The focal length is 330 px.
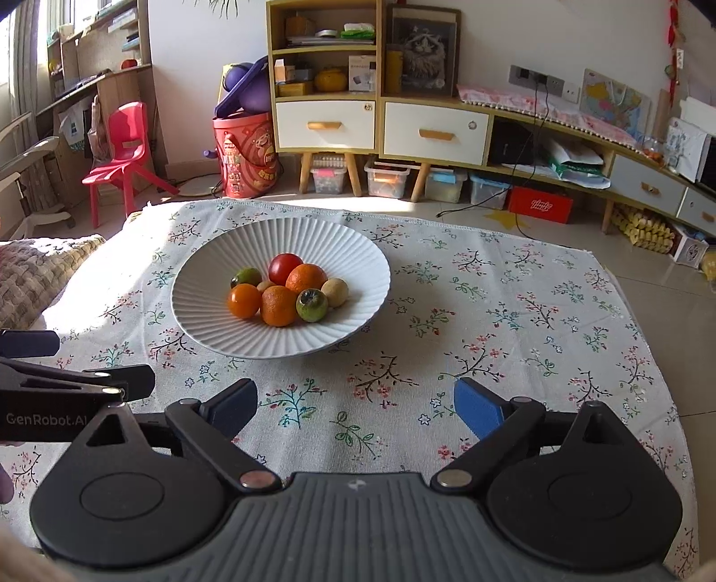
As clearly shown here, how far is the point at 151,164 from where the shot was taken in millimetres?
1460

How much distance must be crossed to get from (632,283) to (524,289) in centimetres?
100.5

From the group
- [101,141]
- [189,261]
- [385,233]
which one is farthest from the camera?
[101,141]

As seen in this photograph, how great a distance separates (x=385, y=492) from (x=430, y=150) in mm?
1196

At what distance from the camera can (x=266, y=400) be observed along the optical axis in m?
0.252

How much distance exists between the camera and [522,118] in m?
0.936

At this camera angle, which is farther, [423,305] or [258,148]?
[258,148]

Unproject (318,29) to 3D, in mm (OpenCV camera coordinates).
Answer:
(-146, -1068, 965)

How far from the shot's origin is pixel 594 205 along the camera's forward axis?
1.172 m

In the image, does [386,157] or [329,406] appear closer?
[329,406]

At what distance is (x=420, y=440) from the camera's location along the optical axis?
0.228 metres

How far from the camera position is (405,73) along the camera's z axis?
1.078m

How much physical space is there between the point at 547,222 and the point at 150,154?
2.002 m

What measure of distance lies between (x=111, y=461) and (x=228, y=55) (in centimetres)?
164.4

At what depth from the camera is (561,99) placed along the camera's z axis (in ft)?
3.332

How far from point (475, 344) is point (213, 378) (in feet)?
0.788

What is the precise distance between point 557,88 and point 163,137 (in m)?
1.930

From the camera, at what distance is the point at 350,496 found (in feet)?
0.170

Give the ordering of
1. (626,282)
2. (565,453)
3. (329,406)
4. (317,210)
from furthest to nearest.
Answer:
(626,282) → (317,210) → (329,406) → (565,453)

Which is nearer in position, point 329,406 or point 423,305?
point 329,406

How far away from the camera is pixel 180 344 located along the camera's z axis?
286 mm

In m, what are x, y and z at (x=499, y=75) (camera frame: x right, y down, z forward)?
(0.586, -0.930, 1.029)

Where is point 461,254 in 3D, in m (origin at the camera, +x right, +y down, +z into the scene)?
(0.137, -0.064, 0.416)
